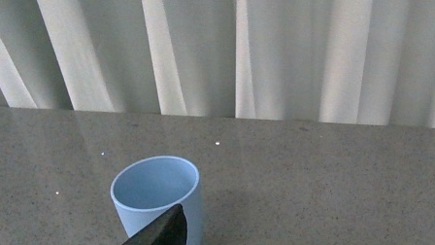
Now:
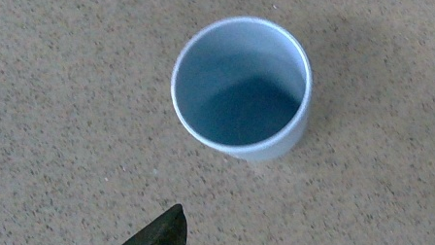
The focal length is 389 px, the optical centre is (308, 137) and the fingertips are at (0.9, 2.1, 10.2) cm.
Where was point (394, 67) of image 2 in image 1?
[266, 212]
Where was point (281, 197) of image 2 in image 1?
out of view
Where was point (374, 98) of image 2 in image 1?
[253, 230]
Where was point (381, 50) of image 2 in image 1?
[256, 204]
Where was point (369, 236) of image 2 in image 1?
out of view
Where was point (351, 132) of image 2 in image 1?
out of view
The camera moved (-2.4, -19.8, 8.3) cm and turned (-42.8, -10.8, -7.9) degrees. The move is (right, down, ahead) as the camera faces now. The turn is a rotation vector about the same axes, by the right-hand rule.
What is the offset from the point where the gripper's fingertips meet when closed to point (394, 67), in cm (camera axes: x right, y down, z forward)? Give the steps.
Match in image 1: (266, 212)
Lens distortion: small
With the camera's turn undone = (266, 212) rotated by (42.8, 10.8, 7.9) degrees = (354, -107)
Parallax in y = -107 - 67 = -174 px
Pixels from centre = -107 - 137 = -244 px
Depth = (focal length * move down - pixels from centre * move ahead) / parallax = (389 * (-19.8) - (-244) * 8.3) / (-174) = (-7702.2 - (-2025.2)) / (-174) = -5677 / (-174) = 32.6 cm
Right of the camera = (x - centre x) * depth / focal length = (394 - 308) * 32.6 / 389 = 7.2 cm
Down from the camera = (y - centre y) * depth / focal length = (67 - 137) * 32.6 / 389 = -5.9 cm
From the fingertips = (right, down, depth) - fingertips = (7.2, -5.9, 32.6) - (0.9, 2.1, 10.2) = (6.3, -8.0, 22.4) cm
Between the fingers? no
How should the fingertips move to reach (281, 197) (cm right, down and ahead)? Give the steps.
Match in image 1: out of view, so can't triangulate
Estimated depth ≈ 30.2 cm
Right of the camera = (x - centre x) * depth / focal length = (281 - 308) * 30.2 / 389 = -2.1 cm
Down from the camera = (y - centre y) * depth / focal length = (197 - 137) * 30.2 / 389 = 4.7 cm
From the fingertips = (right, down, depth) - fingertips = (-2.1, 4.7, 30.2) - (0.9, 2.1, 10.2) = (-3.0, 2.6, 20.0) cm
Between the fingers? no
